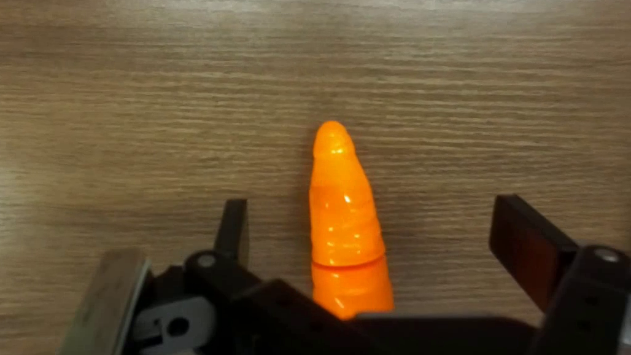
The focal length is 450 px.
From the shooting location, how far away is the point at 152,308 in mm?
98

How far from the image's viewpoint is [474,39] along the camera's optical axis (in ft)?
0.688

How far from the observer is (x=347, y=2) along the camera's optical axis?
0.659 feet

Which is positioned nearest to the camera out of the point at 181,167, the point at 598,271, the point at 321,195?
the point at 598,271

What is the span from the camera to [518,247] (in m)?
0.149

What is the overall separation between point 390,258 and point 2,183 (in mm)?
188

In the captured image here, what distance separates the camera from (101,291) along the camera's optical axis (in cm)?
10.1

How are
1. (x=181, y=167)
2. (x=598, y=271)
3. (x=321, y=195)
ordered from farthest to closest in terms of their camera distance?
(x=181, y=167) > (x=321, y=195) > (x=598, y=271)

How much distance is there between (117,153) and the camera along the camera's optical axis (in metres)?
0.205

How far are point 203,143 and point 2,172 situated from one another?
94mm

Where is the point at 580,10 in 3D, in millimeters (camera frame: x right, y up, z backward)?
(121, 77, -211)

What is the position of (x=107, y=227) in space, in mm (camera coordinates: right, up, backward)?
(-100, -24, -211)

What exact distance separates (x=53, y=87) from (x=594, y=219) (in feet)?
0.876

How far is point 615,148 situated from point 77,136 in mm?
256

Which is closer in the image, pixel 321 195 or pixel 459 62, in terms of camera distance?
pixel 321 195

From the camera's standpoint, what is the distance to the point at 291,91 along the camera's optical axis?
0.207m

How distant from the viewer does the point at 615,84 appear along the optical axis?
22.0 centimetres

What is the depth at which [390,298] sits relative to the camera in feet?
0.647

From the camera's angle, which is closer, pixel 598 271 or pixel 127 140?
pixel 598 271

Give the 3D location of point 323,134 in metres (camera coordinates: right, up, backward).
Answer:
(0.003, 0.018, -0.192)

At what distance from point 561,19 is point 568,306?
0.537 feet

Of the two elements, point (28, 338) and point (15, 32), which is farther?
point (28, 338)

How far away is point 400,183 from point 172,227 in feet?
0.367
